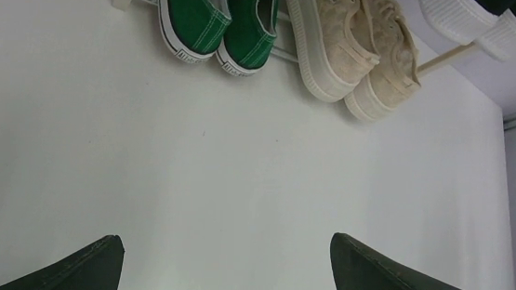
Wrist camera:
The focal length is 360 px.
Question: What is the depth value of the green sneaker located at column 194, row 17? Measure in centimetres.
Answer: 36.4 centimetres

Question: Looking at the gripper, is the green sneaker located at column 194, row 17 off to its left or its right?
Answer: left

